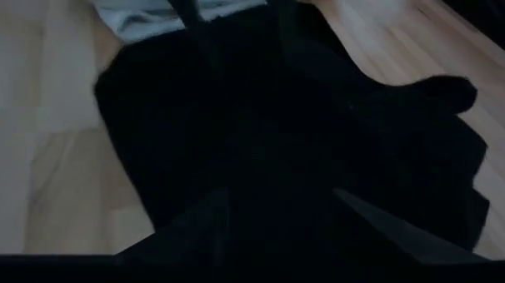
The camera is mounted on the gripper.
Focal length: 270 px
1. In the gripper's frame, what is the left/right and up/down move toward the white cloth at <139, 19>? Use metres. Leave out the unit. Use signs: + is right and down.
[-0.130, -0.085]
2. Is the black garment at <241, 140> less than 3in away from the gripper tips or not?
nope
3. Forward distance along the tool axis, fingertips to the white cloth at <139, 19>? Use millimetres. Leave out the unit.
218
